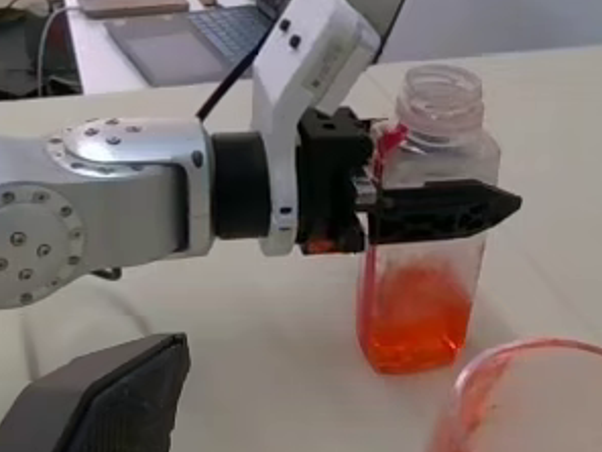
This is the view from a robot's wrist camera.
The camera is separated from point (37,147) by 32.5 cm.
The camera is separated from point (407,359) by 41.3 cm.
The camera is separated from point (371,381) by 41.5 cm.
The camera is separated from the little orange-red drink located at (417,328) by 40.4 cm.
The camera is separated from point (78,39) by 111.5 cm.
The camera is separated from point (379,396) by 40.7 cm.
